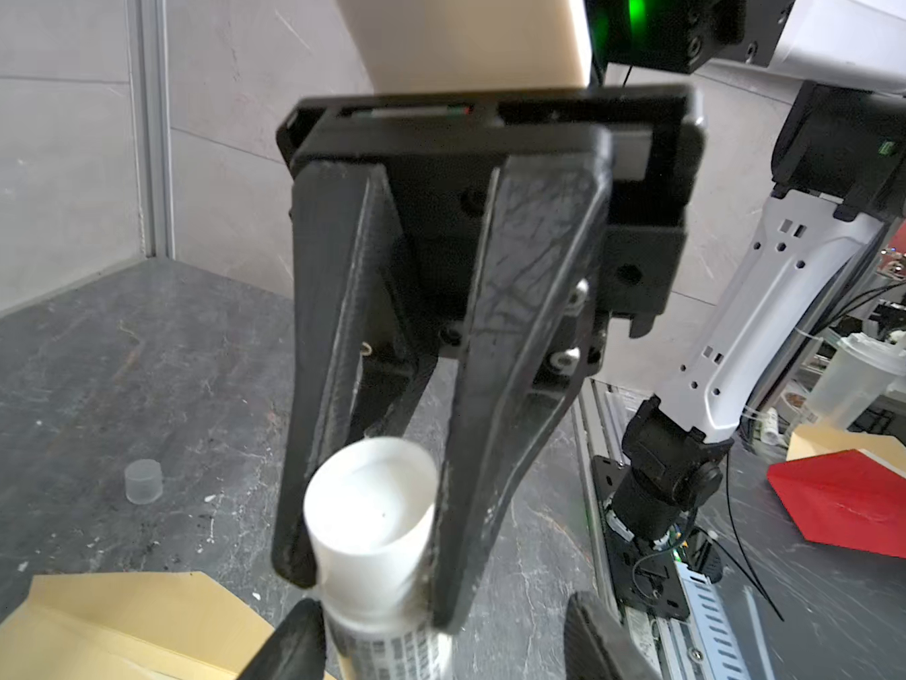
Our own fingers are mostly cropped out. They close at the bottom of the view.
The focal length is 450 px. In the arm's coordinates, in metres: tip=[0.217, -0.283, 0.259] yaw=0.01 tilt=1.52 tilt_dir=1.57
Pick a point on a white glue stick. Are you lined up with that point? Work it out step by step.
White glue stick: at (393, 614)
Going straight down, the gripper lands at: (441, 629)
Offset right in the picture ~ -0.012 m
Offset up in the picture ~ -0.011 m (as if seen from straight overhead; perspective puts the point's pixel above the landing spot)
Picture right, in the arm's axes = (cos(yaw), sin(yaw)) = (cos(0.01), sin(0.01)) = (1.000, 0.010)
Picture up, in the arm's axes = (-sin(yaw), cos(yaw)) = (-0.010, 1.000)
Move = offset right * picture right + offset up * picture up = -0.012 * (1.000, 0.010) + (-0.011) * (-0.010, 1.000) = (-0.012, -0.011) m
New position = tip + move = (0.217, -0.283) + (-0.012, -0.011) = (0.205, -0.294) m
Distance to move = sqrt((-0.012)**2 + (-0.011)**2) = 0.016 m
Lined up (within 0.02 m)? 0.016 < 0.02, so yes
